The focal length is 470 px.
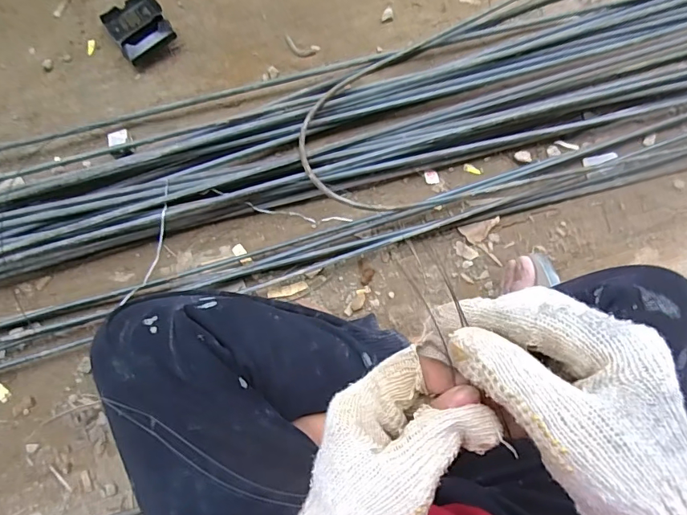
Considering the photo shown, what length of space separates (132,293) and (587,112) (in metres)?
0.724

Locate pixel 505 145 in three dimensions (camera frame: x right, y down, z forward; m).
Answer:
(0.241, -0.166, 0.719)

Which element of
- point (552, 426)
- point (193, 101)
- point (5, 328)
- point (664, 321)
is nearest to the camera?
point (552, 426)

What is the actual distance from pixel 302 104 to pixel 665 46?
1.879 feet

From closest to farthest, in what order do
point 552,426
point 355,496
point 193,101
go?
1. point 552,426
2. point 355,496
3. point 193,101

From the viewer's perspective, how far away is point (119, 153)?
0.713m

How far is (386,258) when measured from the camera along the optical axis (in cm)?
67.8

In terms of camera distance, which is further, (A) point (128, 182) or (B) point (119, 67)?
(B) point (119, 67)

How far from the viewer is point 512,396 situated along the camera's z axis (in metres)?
0.209

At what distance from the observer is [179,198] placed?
2.134 feet

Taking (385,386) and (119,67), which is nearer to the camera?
(385,386)

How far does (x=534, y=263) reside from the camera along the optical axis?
0.588m

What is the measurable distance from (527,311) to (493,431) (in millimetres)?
61

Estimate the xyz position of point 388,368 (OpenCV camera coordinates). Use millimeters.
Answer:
(24, 59, 249)

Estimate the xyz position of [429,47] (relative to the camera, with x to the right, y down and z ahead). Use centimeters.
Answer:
(13.5, -33.0, 75.5)

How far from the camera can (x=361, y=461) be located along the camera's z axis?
0.229 metres

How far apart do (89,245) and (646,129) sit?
0.833 metres

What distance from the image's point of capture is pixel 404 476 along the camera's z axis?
0.221 meters

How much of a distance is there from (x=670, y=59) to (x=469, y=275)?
1.552 ft

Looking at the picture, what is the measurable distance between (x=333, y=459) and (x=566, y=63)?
732 mm

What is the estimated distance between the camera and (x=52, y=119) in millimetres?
740

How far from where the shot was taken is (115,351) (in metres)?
0.437

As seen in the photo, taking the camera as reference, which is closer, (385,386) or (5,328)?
(385,386)
